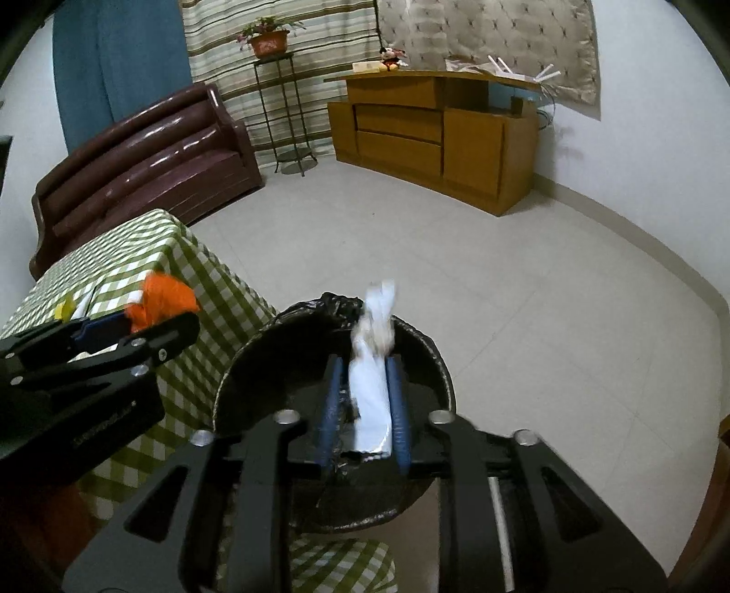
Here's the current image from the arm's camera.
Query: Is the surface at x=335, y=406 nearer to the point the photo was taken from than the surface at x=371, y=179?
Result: yes
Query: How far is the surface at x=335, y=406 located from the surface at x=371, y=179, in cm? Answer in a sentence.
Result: Going straight from the surface at x=335, y=406 to the surface at x=371, y=179 covers 175.5 centimeters.
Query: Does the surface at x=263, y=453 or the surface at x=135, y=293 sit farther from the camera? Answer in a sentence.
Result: In terms of distance to the camera, between the surface at x=263, y=453 and the surface at x=135, y=293 the larger belongs to the surface at x=135, y=293.
